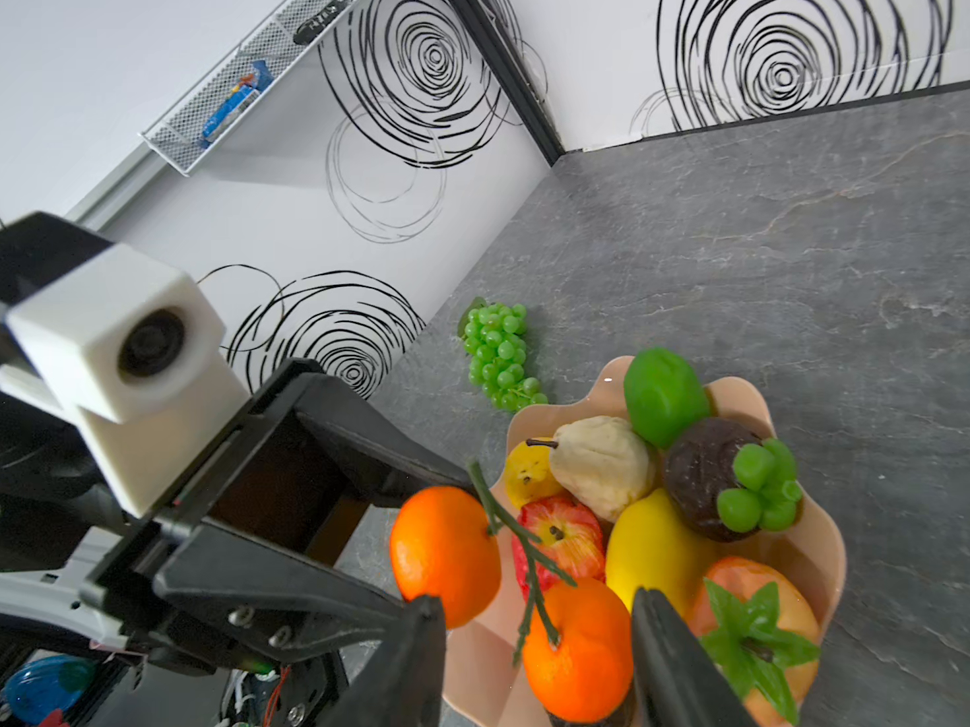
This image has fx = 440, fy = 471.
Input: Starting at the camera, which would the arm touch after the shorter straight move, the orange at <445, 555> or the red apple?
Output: the orange
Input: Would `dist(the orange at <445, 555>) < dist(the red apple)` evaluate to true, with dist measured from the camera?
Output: yes
